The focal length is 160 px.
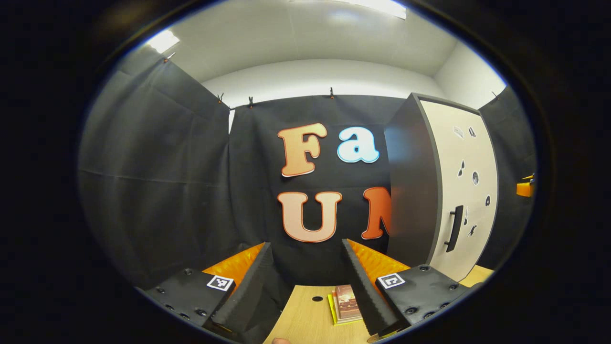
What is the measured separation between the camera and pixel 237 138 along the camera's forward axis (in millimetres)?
924

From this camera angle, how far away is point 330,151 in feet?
2.758

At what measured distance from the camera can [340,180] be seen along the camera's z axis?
2.569ft

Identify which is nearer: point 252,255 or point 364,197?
point 252,255

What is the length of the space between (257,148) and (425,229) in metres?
0.979

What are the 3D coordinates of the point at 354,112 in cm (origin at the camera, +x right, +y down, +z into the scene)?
(32.2, -44.2, 87.8)

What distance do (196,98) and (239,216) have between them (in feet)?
2.642

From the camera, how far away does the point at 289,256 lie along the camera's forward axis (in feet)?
2.517

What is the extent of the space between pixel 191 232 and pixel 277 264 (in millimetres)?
571

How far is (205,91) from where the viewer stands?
24.89 inches

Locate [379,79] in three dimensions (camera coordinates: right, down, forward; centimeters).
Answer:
(77.7, -110.1, 115.8)

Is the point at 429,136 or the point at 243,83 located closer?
the point at 429,136

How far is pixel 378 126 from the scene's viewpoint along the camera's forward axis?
0.824m

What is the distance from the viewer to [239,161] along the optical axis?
34.95 inches

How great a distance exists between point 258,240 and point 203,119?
85.4 centimetres

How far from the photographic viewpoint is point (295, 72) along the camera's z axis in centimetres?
124.7

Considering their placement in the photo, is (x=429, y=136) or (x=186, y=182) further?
(x=186, y=182)
